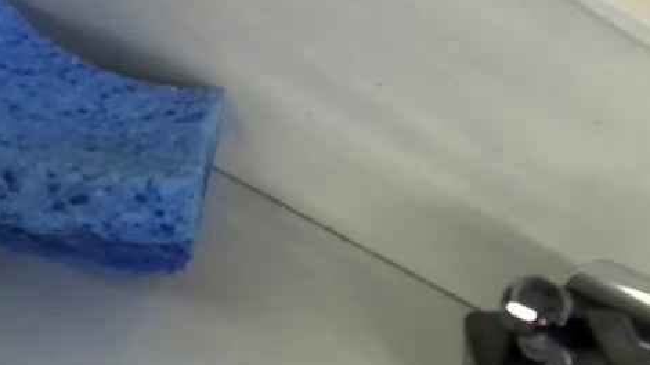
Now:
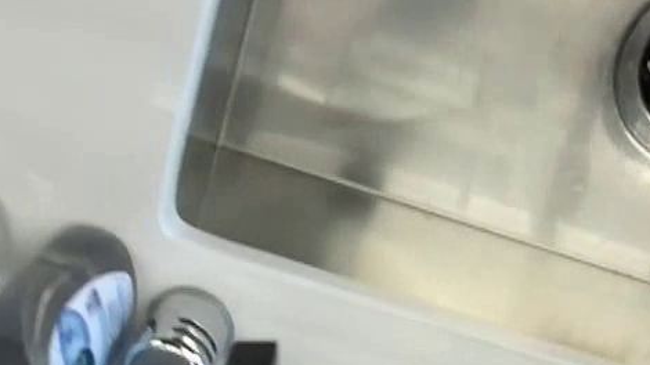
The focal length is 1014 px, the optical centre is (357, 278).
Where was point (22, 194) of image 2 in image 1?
out of view
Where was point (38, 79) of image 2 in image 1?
out of view
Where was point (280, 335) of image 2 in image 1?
out of view
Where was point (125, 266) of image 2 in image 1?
out of view
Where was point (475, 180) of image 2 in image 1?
out of view
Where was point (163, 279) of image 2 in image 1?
out of view
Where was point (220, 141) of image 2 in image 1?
out of view
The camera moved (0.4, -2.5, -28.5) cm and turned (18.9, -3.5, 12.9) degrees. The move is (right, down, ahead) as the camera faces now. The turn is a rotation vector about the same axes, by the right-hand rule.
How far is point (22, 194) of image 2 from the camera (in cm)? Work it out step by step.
Same point in image 1: out of view, so can't triangulate
Estimated depth ≈ 50.3 cm
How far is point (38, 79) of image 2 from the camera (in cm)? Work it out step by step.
Same point in image 1: out of view, so can't triangulate
Estimated depth ≈ 48.0 cm
